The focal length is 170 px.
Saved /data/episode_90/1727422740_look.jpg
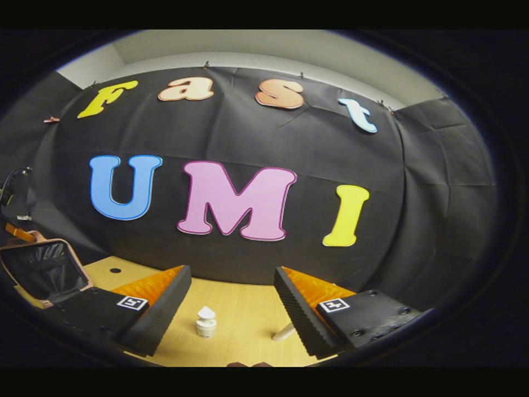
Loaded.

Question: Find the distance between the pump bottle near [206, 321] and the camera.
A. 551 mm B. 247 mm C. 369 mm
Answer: B. 247 mm

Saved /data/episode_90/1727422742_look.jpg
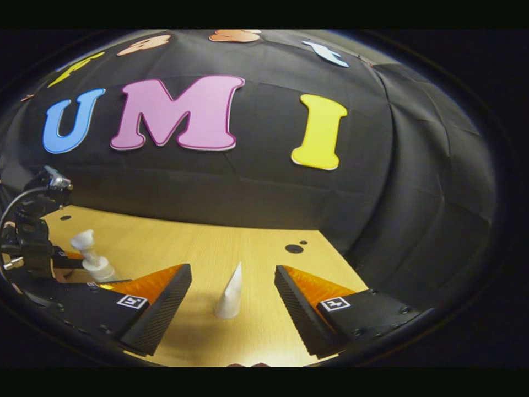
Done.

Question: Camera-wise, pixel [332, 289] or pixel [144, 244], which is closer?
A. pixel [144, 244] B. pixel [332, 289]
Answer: B. pixel [332, 289]

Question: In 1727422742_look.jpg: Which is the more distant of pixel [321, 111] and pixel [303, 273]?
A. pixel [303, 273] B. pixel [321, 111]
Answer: B. pixel [321, 111]

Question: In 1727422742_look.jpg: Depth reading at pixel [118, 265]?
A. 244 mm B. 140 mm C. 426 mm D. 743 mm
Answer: A. 244 mm

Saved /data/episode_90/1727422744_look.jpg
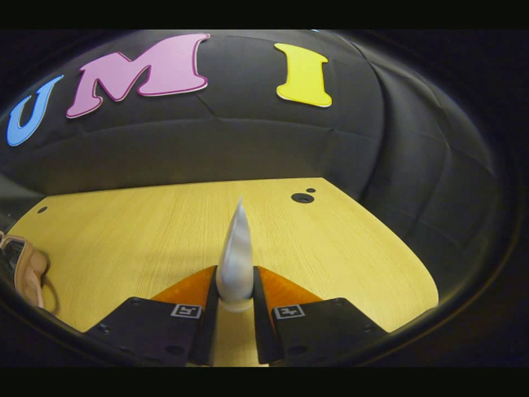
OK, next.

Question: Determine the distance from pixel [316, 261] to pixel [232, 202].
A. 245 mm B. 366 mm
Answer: A. 245 mm

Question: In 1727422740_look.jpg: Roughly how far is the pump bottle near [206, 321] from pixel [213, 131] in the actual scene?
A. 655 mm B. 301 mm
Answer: A. 655 mm

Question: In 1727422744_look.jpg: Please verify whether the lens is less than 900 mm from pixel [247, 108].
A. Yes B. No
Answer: A. Yes

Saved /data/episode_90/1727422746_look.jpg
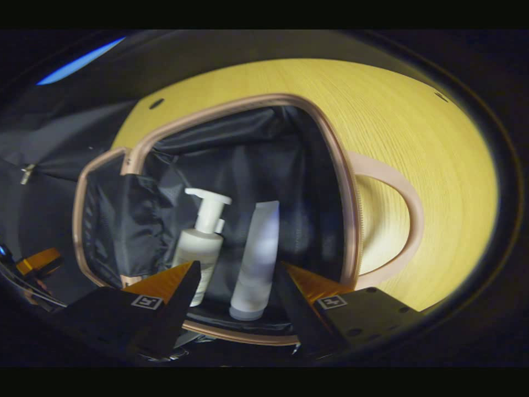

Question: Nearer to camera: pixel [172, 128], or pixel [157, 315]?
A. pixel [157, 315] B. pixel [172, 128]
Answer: A. pixel [157, 315]

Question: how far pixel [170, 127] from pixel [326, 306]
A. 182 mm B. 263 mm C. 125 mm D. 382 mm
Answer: B. 263 mm

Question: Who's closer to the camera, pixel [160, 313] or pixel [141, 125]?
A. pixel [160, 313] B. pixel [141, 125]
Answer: A. pixel [160, 313]

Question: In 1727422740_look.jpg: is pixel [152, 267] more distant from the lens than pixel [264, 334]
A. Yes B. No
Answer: A. Yes

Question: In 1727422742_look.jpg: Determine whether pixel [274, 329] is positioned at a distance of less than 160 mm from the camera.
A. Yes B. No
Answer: B. No

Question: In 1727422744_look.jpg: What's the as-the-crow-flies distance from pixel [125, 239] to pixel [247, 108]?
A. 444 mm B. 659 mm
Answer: A. 444 mm

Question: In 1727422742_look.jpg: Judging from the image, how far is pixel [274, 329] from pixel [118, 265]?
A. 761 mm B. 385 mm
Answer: B. 385 mm

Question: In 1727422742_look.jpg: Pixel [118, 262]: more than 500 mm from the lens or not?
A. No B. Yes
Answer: A. No

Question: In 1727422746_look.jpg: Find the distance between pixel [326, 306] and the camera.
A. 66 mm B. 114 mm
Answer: A. 66 mm

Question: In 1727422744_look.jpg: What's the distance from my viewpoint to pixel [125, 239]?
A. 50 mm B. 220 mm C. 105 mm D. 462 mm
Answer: B. 220 mm

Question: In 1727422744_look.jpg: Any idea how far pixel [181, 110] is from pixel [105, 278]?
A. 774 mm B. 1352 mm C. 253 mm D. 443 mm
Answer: D. 443 mm

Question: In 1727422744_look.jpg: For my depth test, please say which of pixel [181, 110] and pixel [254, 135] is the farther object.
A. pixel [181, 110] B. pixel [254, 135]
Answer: B. pixel [254, 135]

